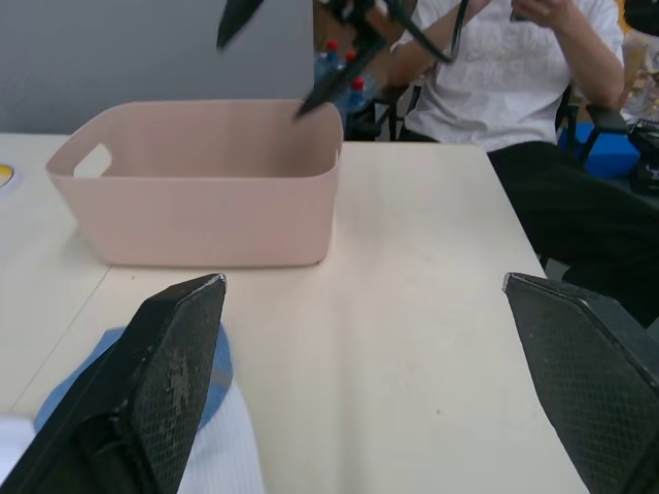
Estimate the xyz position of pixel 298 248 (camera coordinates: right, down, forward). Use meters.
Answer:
(-0.026, 0.001, 0.342)

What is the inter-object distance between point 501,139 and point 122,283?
2.848 ft

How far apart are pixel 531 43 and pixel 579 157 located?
297 millimetres

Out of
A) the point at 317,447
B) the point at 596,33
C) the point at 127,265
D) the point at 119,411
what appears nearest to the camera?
the point at 119,411

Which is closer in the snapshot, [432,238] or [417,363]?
[417,363]

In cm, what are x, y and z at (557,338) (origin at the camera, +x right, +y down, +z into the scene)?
(4.4, 1.8, 7.7)

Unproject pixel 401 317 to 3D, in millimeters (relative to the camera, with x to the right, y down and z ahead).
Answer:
(56, 55, 318)

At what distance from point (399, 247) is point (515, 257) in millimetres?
107

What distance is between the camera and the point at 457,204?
0.442m

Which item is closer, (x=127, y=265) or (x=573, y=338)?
(x=573, y=338)

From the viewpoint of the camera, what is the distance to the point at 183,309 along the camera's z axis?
0.242ft

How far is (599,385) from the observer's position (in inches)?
2.58

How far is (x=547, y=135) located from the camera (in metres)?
0.936

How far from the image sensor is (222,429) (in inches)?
9.67

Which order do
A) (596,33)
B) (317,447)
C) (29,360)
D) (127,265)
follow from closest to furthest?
(317,447) < (29,360) < (127,265) < (596,33)

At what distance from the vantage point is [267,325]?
31.4 cm

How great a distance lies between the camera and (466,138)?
0.952 metres

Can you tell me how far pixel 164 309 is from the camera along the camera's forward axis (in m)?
0.072

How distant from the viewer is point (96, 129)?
0.385 m

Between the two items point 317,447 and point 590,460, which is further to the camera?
point 317,447

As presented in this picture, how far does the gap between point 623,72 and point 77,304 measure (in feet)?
3.540

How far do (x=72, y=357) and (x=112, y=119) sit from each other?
0.780ft

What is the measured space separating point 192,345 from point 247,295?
26.7cm
